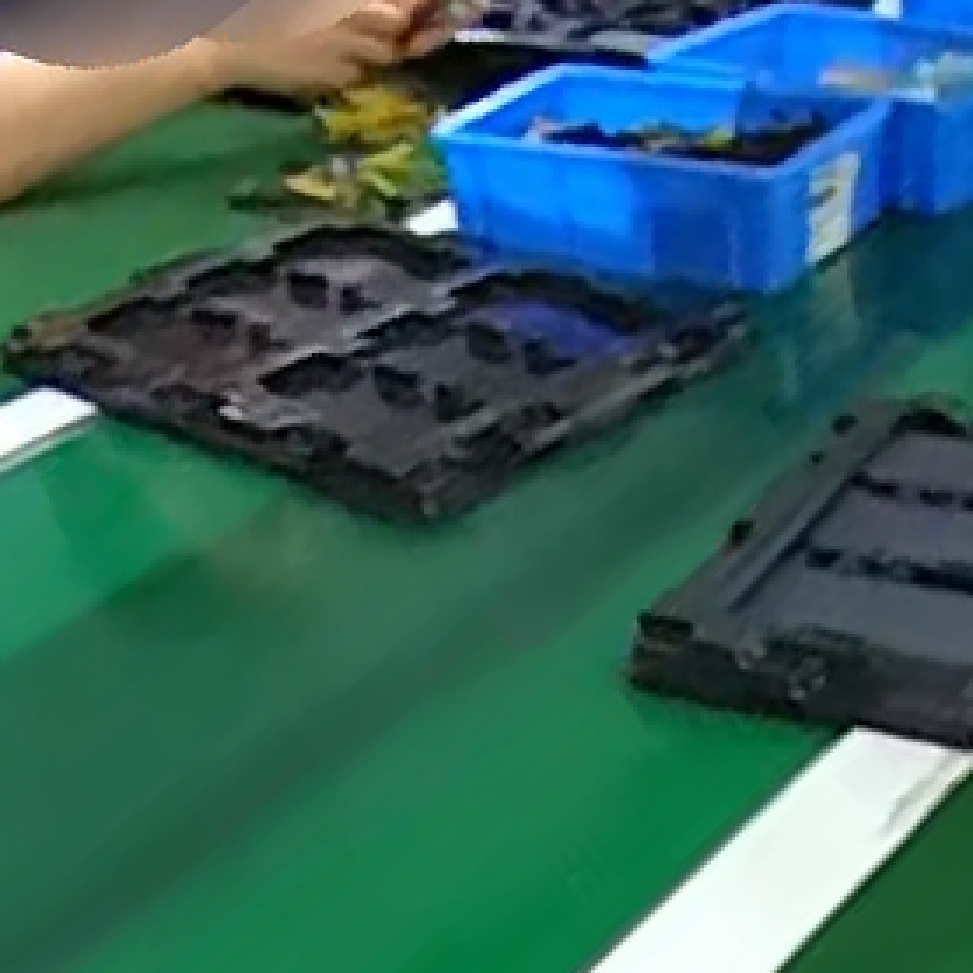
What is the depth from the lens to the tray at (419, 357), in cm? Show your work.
Opposite edges: (6, 371), (742, 310)
Actual span parallel to the image plane ≈ 33.1 cm
Span in the image = sqrt((742 - 6)^2 + (371 - 310)^2) = 739 px
Focal length ≈ 2160 px
Depth = focal length * actual span / span in the image = 2160 * 33.1 / 739 = 96.7 cm
